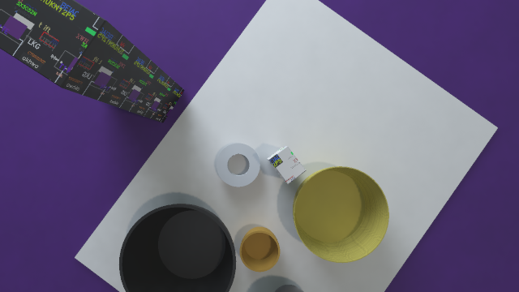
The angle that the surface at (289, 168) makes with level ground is 0°.
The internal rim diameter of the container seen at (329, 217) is 12 centimetres.
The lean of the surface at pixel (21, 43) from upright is 90°.
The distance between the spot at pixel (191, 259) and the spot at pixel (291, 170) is 21 centimetres.
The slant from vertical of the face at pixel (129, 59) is 0°.
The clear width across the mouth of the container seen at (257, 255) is 5 centimetres.
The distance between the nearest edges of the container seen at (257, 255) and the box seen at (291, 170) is 7 centimetres.
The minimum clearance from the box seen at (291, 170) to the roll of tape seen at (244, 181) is 1 centimetre.
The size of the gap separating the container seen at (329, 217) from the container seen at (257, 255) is 3 centimetres.
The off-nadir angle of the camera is 2°.
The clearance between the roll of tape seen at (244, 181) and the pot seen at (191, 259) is 4 centimetres.
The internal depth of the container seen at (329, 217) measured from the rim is 6 centimetres.
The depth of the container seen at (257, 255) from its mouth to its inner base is 3 centimetres.
